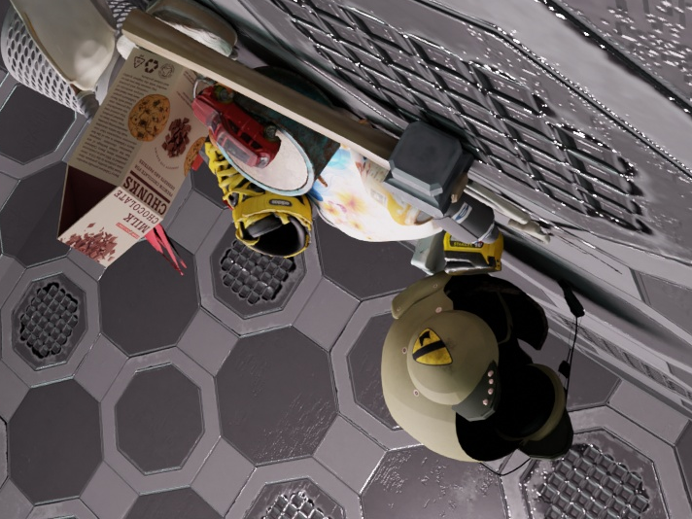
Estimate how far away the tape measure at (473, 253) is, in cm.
100.6
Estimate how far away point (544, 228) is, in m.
0.78
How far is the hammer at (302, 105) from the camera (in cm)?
74.4
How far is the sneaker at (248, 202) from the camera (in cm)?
103.2
